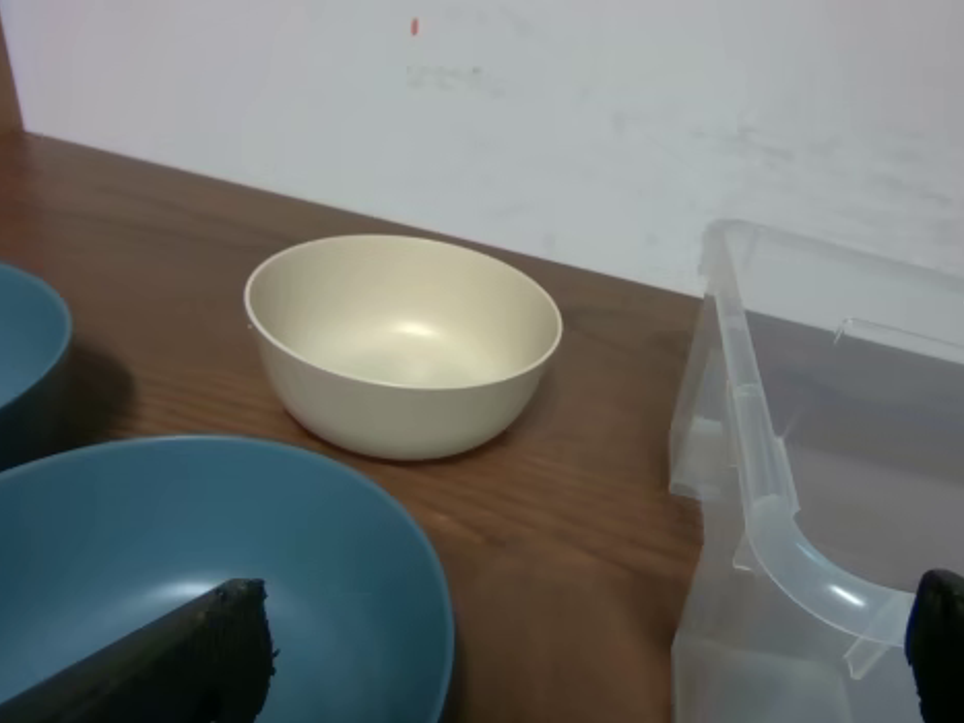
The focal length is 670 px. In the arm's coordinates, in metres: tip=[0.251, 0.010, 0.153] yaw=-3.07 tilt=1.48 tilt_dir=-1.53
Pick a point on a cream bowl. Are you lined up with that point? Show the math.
Cream bowl: at (409, 331)
Going straight down, the gripper lands: below the image
Offset right in the image: about -0.073 m
Offset up in the image: about 0.324 m
Image right, in the arm's axes = (cos(yaw), sin(yaw)) = (cos(-3.07), sin(-3.07)) = (-0.997, -0.072)
Image up, in the arm's axes = (-sin(yaw), cos(yaw)) = (0.072, -0.997)
Move = offset right * image right + offset up * image up = -0.073 * (-0.997, -0.072) + 0.324 * (0.072, -0.997) = (0.096, -0.318) m
Target = tip + move = (0.251, 0.010) + (0.096, -0.318) = (0.347, -0.308) m
Distance to move = sqrt(0.096^2 + (-0.318)^2) = 0.332 m
Lined up (within 0.02 m)? 0.332 >= 0.02, so no
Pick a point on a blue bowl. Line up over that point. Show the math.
Blue bowl: at (73, 546)
Going straight down, the gripper lands: below the image
Offset right in the image: about -0.152 m
Offset up in the image: about 0.108 m
Image right, in the arm's axes = (cos(yaw), sin(yaw)) = (cos(-3.07), sin(-3.07)) = (-0.997, -0.072)
Image up, in the arm's axes = (-sin(yaw), cos(yaw)) = (0.072, -0.997)
Move = offset right * image right + offset up * image up = -0.152 * (-0.997, -0.072) + 0.108 * (0.072, -0.997) = (0.159, -0.097) m
Target = tip + move = (0.251, 0.010) + (0.159, -0.097) = (0.410, -0.087) m
Distance to move = sqrt(0.159^2 + (-0.097)^2) = 0.186 m
Lined up before moving (within 0.02 m)? 0.186 >= 0.02, so no
